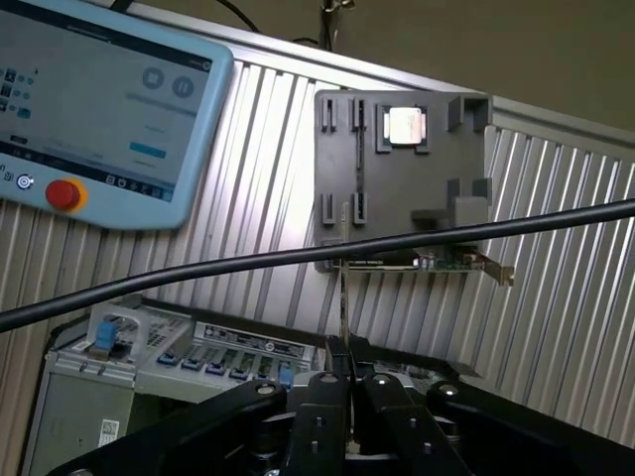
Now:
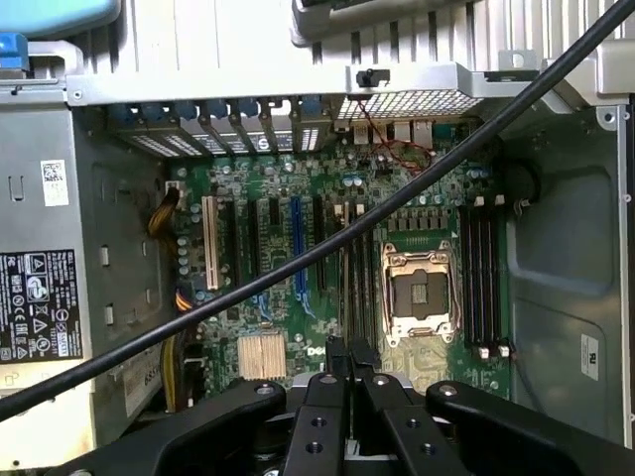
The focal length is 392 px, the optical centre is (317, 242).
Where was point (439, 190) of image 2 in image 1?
hidden
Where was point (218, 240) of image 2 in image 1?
hidden
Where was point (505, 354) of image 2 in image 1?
out of view
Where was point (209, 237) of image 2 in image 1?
hidden
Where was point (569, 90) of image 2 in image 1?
hidden
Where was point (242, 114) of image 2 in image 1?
hidden
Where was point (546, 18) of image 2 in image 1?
[520, 300]
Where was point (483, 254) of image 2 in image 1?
out of view
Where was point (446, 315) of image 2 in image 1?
out of view
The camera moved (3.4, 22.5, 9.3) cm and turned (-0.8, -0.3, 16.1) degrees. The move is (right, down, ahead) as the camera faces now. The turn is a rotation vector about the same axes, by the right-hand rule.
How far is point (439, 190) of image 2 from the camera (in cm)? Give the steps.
In image 1: hidden, so can't triangulate
Estimated depth: about 38.3 cm
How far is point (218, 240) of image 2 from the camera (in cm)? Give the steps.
In image 1: hidden, so can't triangulate
Estimated depth: about 37.4 cm
